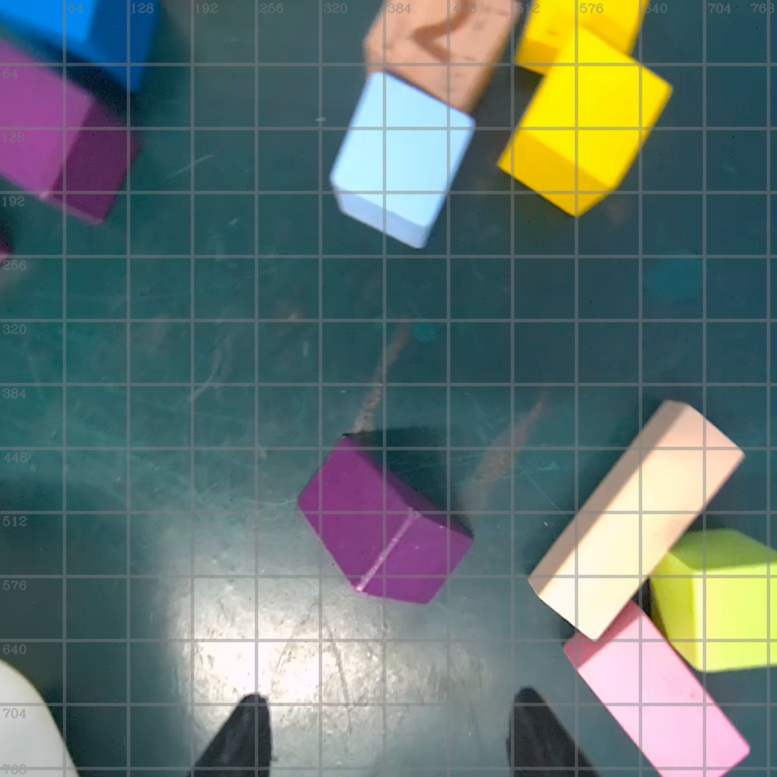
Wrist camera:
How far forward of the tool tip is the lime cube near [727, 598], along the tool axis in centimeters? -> 5.5 cm
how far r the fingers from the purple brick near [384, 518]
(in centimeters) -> 6.5 cm
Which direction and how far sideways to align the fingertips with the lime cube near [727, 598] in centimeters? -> 10.2 cm right
